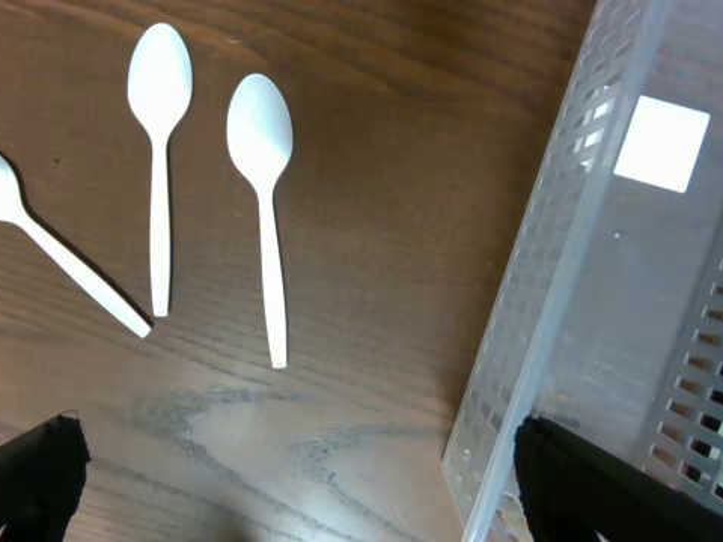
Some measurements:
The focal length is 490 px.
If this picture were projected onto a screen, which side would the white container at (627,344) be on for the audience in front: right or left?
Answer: right
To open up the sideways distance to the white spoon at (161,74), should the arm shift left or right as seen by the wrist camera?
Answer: right
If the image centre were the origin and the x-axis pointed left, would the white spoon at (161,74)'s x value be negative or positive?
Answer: positive
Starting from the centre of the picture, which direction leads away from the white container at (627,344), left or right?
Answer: left
